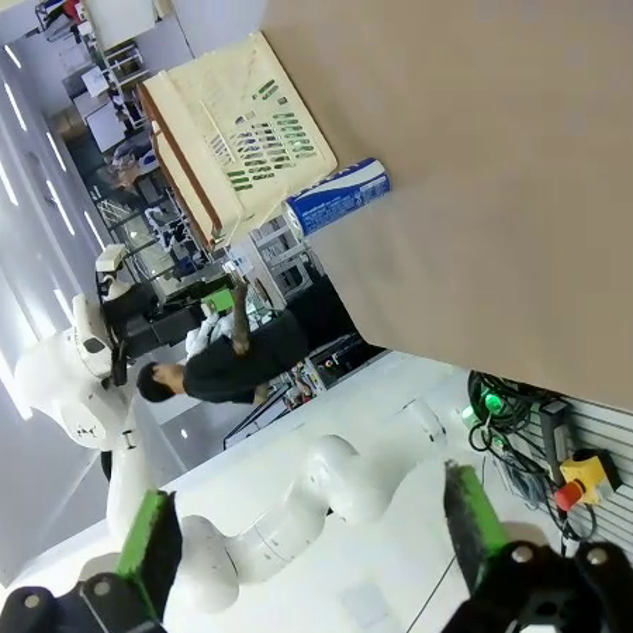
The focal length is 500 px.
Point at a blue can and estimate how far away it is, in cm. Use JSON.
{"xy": [338, 196], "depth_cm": 58.0}
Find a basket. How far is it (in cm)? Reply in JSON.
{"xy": [239, 132], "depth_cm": 67.3}
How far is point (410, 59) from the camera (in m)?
0.418
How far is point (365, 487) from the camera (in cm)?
86.1
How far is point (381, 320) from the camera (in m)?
0.934
